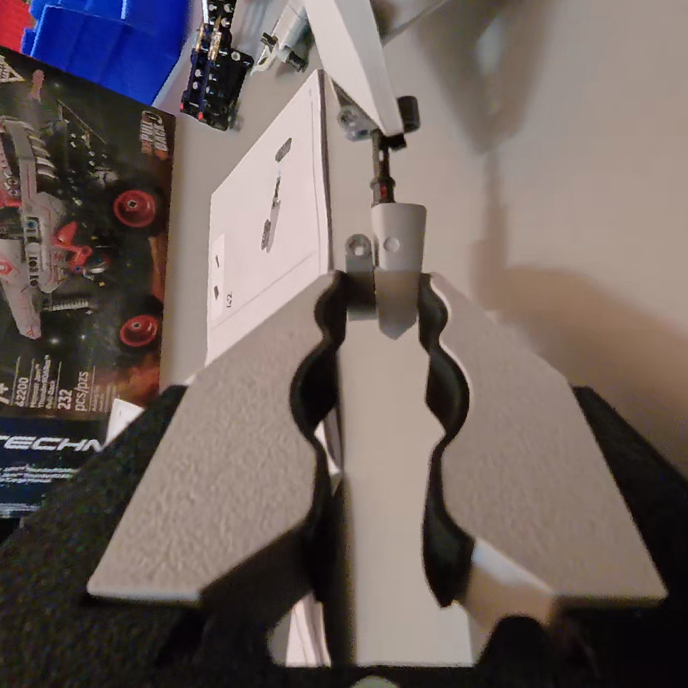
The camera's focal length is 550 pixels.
the thin black axle @ (381, 173) depth from viewpoint (cm) = 15.3
the black beam assembly @ (220, 52) depth from viewpoint (cm) = 33.6
the point at (386, 277) depth from viewpoint (cm) = 14.7
the point at (325, 214) depth from viewpoint (cm) = 24.2
the point at (438, 0) depth from viewpoint (cm) = 17.0
the point at (116, 565) depth from viewpoint (cm) = 6.9
the point at (325, 214)–the point at (5, 514) distance (cm) = 30.5
